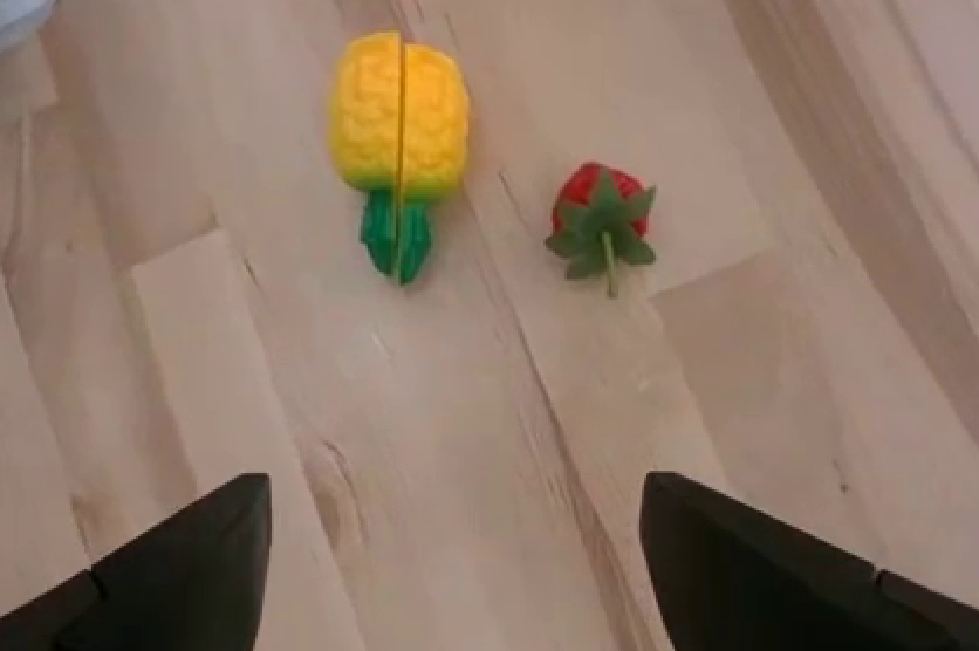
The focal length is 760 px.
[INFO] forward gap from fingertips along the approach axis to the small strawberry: 0.150 meters
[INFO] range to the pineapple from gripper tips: 0.170 meters
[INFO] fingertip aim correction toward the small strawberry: right: 0.055 meters, then up: 0.021 meters
